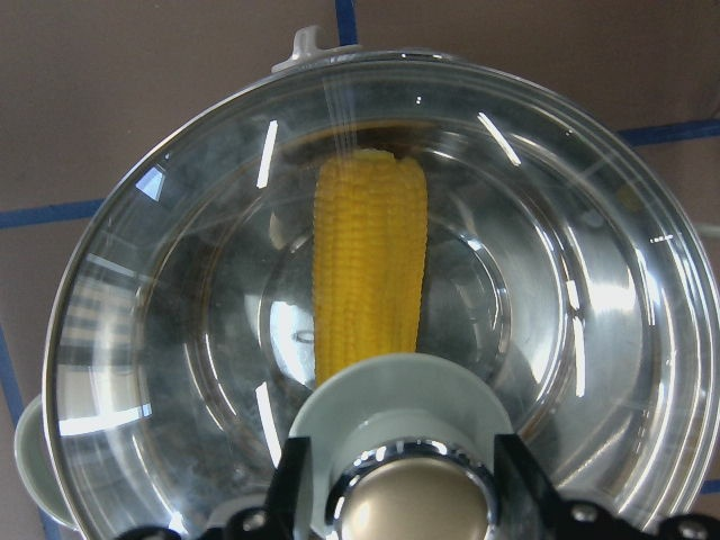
Operator: my fingertips and the corn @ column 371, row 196, less than 20 centimeters apart? Answer yes or no.
Robot: yes
Operator: Sideways adjustment for the lid?
Robot: 9.0 centimeters right
Operator: Would moving the gripper 30 centimeters in its pointing direction leave it still before the lid? Answer yes or no.
Robot: no
Operator: How much do I need to move up or down, in my own frame, to center the gripper on the lid?
Robot: 3.8 centimeters up
